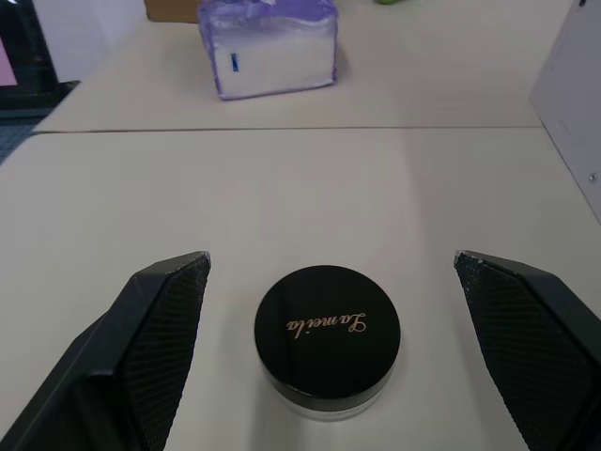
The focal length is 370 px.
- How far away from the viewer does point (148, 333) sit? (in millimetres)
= 64
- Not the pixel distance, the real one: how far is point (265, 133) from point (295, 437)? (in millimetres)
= 219
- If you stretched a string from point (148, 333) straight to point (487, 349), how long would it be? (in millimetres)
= 75
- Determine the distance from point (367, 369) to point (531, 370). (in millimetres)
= 67
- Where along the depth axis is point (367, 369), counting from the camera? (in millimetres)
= 129
